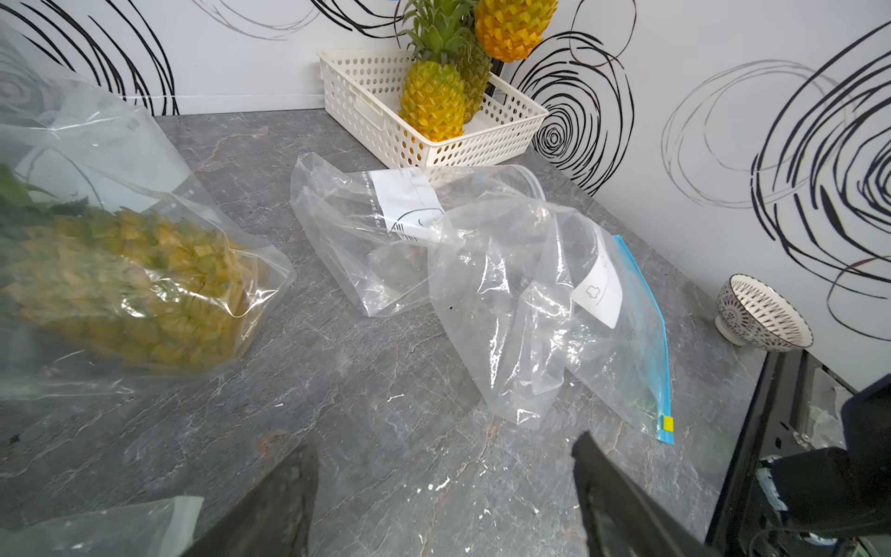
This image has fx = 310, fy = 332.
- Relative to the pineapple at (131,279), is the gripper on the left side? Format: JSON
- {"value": false}
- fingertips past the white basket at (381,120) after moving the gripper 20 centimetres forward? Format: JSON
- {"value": false}
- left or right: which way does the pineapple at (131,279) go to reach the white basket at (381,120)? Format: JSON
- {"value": "right"}
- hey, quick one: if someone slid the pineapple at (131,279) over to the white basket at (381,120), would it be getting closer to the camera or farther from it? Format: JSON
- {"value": "farther"}
